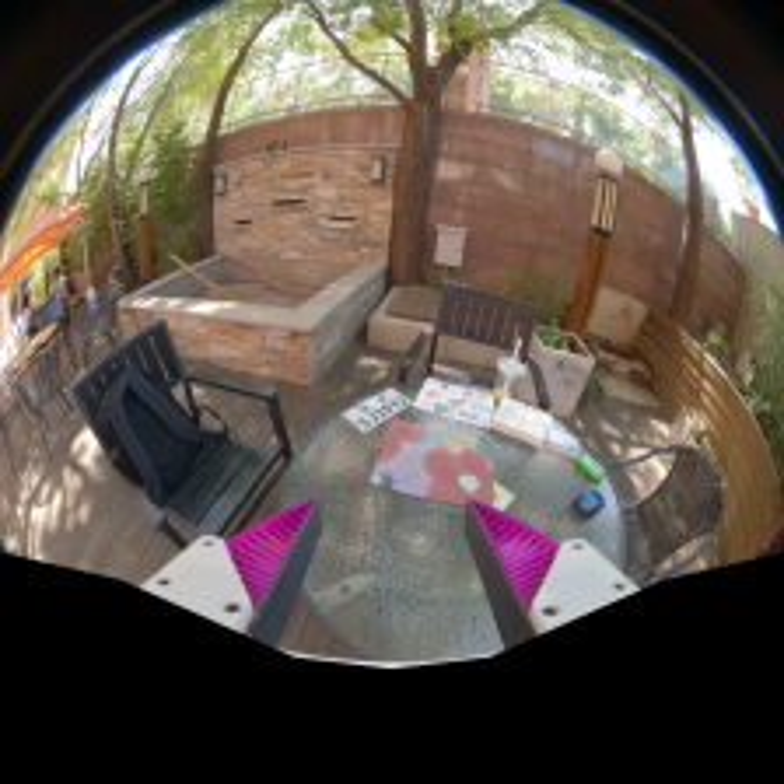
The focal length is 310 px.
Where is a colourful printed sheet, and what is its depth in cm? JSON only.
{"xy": [442, 463], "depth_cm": 65.3}
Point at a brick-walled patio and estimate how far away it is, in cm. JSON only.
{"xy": [526, 194], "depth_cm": 260.5}
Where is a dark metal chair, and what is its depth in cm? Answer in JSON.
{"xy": [222, 495], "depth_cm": 84.6}
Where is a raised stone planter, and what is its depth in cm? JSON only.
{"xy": [253, 316], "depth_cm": 185.8}
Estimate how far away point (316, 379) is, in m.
2.090
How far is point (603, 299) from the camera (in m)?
2.808
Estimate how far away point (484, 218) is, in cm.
289.9
